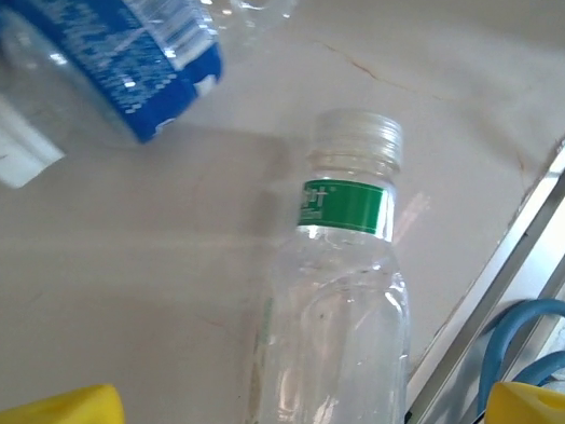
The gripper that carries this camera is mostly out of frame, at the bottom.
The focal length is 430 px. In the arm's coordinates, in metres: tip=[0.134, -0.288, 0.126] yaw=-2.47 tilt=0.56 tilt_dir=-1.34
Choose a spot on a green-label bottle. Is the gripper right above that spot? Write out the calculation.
Green-label bottle: pixel (329, 346)
Spot straight below the gripper: (260, 356)
Offset right in the image ≈ 0.024 m
Offset up in the image ≈ 0.003 m
Image right, in the arm's axes = (cos(yaw), sin(yaw)) = (cos(-2.47), sin(-2.47)) = (-0.783, -0.622)
Image up, in the arm's axes = (-sin(yaw), cos(yaw)) = (0.622, -0.783)
Move = offset right × image right + offset up × image up = 0.024 × (-0.783, -0.622) + 0.003 × (0.622, -0.783) = (-0.017, -0.017) m
Goal = tip + move = (0.134, -0.288) + (-0.017, -0.017) = (0.117, -0.305) m
Distance to move = √((-0.017)² + (-0.017)²) = 0.024 m
Lined up (within 0.02 m)? 0.024 ≥ 0.02, so no
